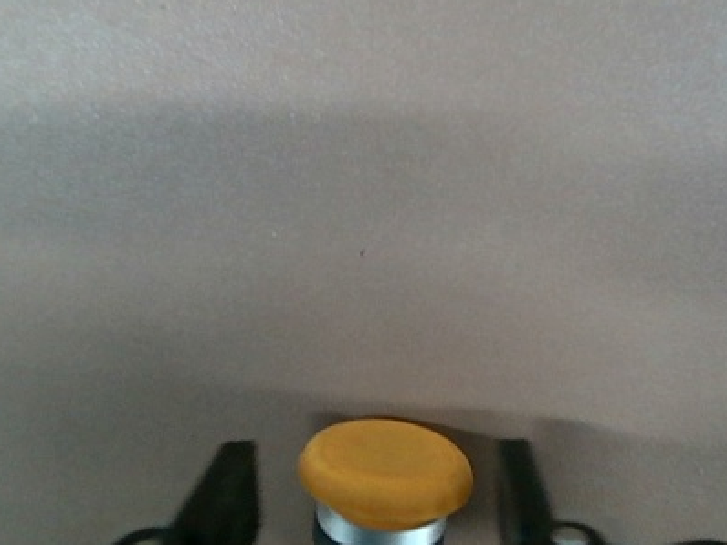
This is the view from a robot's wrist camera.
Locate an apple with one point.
I don't see any apple in this image.

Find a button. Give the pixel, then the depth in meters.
(x=382, y=489), 0.14 meters

